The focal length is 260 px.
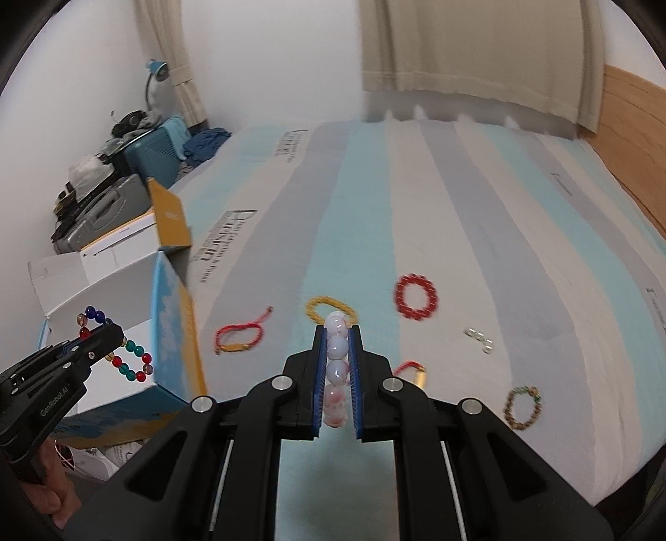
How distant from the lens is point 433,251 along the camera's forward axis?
0.444 metres

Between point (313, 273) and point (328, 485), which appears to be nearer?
point (328, 485)

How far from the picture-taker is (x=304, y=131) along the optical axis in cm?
98.7

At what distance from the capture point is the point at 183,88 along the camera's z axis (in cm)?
83.1

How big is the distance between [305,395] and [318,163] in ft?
2.701

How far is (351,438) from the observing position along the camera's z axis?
243 millimetres

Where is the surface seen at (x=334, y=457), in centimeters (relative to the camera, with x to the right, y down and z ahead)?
(-0.6, 20.4, 22.8)

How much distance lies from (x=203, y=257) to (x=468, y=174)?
0.741 meters

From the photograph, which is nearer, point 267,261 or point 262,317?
point 262,317

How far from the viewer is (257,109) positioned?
104.2cm

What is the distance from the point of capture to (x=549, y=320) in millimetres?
300

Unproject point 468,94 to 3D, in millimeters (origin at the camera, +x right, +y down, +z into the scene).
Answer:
(539, -749, 793)

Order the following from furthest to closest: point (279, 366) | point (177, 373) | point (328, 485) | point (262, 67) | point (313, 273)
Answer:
1. point (262, 67)
2. point (313, 273)
3. point (279, 366)
4. point (177, 373)
5. point (328, 485)

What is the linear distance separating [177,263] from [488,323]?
24.04 inches

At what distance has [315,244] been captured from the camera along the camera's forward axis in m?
0.490

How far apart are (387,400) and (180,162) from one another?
1.334m

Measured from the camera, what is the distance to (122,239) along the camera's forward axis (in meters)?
0.471
